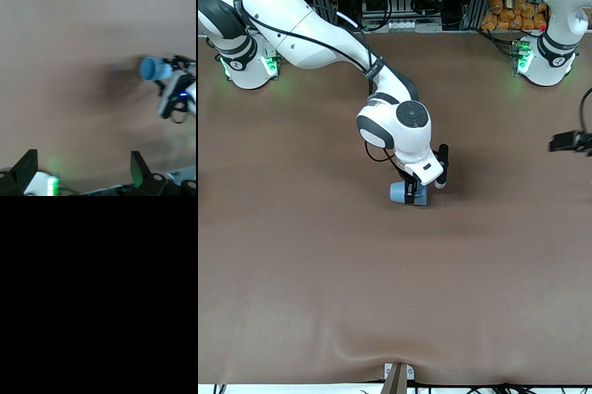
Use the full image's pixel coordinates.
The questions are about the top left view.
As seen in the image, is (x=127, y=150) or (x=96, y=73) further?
(x=127, y=150)

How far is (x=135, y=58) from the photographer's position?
0.53 m

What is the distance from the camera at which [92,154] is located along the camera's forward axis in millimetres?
688

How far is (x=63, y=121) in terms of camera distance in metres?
0.57

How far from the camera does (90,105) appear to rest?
568 mm

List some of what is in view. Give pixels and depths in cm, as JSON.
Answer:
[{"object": "cup", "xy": [154, 68], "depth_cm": 49.9}]

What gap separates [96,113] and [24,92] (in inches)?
10.16

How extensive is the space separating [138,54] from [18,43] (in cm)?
36.6

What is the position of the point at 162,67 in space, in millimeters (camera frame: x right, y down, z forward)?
(193, -90, 480)

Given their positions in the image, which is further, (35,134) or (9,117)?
(35,134)

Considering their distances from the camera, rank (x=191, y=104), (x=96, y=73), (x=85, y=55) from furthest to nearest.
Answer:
(x=96, y=73) → (x=85, y=55) → (x=191, y=104)

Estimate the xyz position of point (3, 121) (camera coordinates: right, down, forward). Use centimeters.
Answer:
(-31.1, 7.8, 50.7)

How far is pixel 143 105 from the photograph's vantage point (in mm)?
635

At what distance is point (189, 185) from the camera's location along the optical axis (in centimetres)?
9.7

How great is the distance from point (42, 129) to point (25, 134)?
2.39 inches

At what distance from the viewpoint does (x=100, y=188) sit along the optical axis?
82.0 centimetres

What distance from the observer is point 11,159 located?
0.58m

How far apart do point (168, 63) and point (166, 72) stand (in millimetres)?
27
